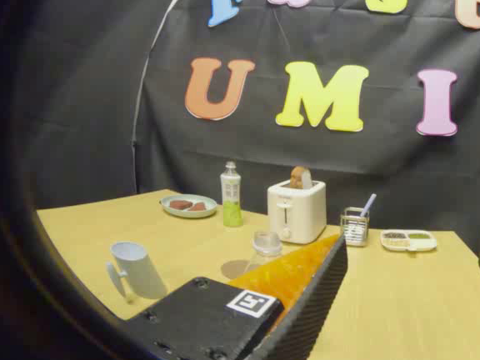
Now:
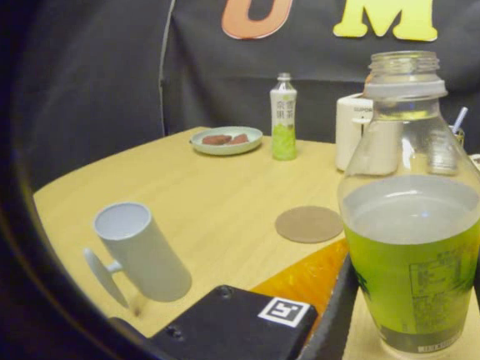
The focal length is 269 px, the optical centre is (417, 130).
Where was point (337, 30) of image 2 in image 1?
[278, 119]
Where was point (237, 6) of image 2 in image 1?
[197, 85]
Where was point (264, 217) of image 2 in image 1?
[216, 263]
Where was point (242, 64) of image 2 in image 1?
[201, 141]
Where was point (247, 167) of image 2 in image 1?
[204, 228]
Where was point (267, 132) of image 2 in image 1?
[220, 203]
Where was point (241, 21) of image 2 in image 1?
[201, 101]
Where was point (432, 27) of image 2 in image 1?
[359, 118]
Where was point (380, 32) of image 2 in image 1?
[314, 122]
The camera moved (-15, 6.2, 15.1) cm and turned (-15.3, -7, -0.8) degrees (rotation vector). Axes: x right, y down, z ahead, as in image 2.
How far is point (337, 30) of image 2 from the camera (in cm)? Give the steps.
Same point in image 1: (278, 119)
Lens distortion: too large to triangulate
Depth ≈ 79.1 cm
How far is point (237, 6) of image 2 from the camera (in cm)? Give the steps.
Same point in image 1: (197, 85)
Lens distortion: too large to triangulate
Depth ≈ 71.6 cm
